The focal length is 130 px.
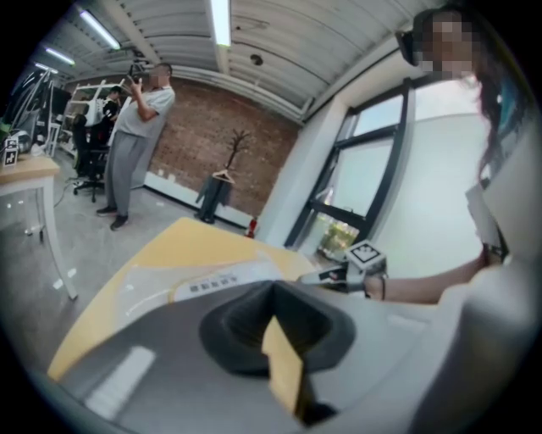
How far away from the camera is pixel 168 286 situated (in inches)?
7.03

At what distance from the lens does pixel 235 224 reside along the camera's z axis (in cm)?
265.3

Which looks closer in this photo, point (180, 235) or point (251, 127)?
point (180, 235)

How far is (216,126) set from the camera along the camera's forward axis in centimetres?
208.7

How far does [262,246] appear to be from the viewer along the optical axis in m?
0.570

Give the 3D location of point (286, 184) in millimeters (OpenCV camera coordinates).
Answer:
(205, -471, 1786)

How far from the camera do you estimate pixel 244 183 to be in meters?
2.479

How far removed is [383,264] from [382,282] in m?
0.038

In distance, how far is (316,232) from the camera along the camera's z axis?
1593 mm

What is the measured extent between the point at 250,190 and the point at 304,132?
153.1cm

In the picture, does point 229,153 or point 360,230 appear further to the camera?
point 229,153

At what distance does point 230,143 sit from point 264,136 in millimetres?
689

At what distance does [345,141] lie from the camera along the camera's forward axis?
1.254m

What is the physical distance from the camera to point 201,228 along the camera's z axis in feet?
1.532

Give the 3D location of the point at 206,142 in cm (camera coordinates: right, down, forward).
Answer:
(-129.6, -146.2, 213.6)

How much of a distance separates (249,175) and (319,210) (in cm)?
165.5

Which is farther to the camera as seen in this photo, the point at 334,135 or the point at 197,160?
the point at 197,160

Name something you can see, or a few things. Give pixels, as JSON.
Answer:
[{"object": "person", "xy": [135, 143]}, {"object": "bag", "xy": [199, 284]}]
